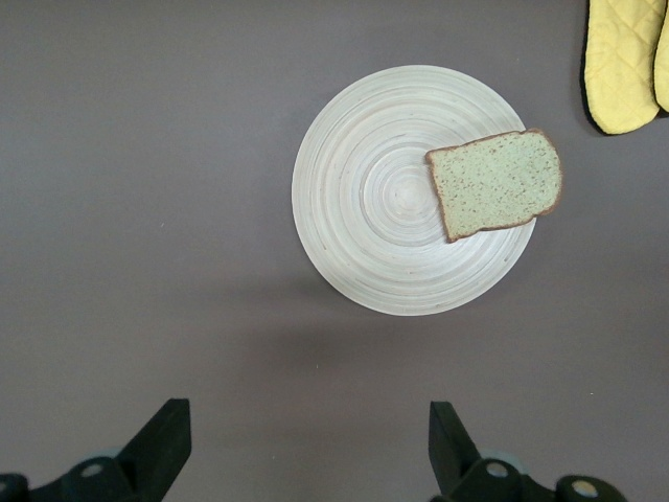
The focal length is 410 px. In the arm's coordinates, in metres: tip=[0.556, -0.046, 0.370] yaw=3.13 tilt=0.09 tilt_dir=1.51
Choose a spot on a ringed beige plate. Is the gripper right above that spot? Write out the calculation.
Ringed beige plate: pixel (366, 206)
Where the gripper would land: (330, 256)
Offset right in the image ≈ 0.046 m
Offset up in the image ≈ 0.061 m
Image right, in the arm's axes = (cos(yaw), sin(yaw)) = (cos(3.13), sin(3.13)) = (-1.000, 0.012)
Image up, in the arm's axes = (-sin(yaw), cos(yaw)) = (-0.012, -1.000)
Move = offset right × image right + offset up × image up = 0.046 × (-1.000, 0.012) + 0.061 × (-0.012, -1.000) = (-0.047, -0.060) m
Target = tip + move = (0.556, -0.046) + (-0.047, -0.060) = (0.509, -0.106) m
Length of the move = √((-0.047)² + (-0.060)²) = 0.076 m
Lined up (within 0.02 m)? 0.076 ≥ 0.02, so no
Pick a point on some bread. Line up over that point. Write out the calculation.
Bread: pixel (496, 182)
Where the gripper would land: (330, 256)
Offset right in the image ≈ 0.198 m
Offset up in the image ≈ 0.088 m
Image right, in the arm's axes = (cos(yaw), sin(yaw)) = (cos(3.13), sin(3.13)) = (-1.000, 0.012)
Image up, in the arm's axes = (-sin(yaw), cos(yaw)) = (-0.012, -1.000)
Move = offset right × image right + offset up × image up = 0.198 × (-1.000, 0.012) + 0.088 × (-0.012, -1.000) = (-0.199, -0.086) m
Target = tip + move = (0.556, -0.046) + (-0.199, -0.086) = (0.357, -0.132) m
Length of the move = √((-0.199)² + (-0.086)²) = 0.217 m
Lined up already (within 0.02 m)? 0.217 ≥ 0.02, so no
